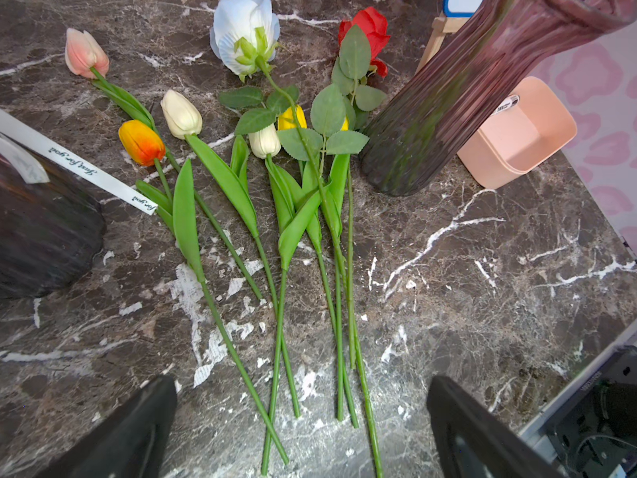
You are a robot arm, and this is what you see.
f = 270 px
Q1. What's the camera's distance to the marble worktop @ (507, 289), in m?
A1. 0.370

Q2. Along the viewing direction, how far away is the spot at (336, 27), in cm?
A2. 42.2

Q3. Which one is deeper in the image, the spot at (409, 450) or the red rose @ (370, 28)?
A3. red rose @ (370, 28)

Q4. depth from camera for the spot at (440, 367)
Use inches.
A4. 12.1

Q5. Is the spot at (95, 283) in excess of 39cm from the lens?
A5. No.

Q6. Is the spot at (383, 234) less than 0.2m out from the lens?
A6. No.

